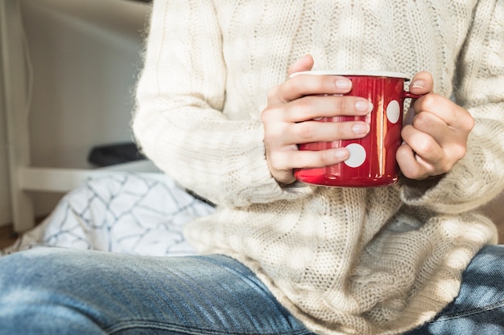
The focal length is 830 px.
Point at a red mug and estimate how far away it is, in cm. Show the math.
Position in the image: (371, 146)
Edges: (342, 186), (392, 72)
Size in pixels = √((392 − 342)² + (186 − 72)²) = 124 px
True size ≈ 9.5 cm
Depth = focal length × true size / size in pixels = 830 × 9.5 / 124 = 63.6 cm
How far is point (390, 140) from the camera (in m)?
0.64
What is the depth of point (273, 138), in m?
0.68
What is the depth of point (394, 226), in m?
0.82
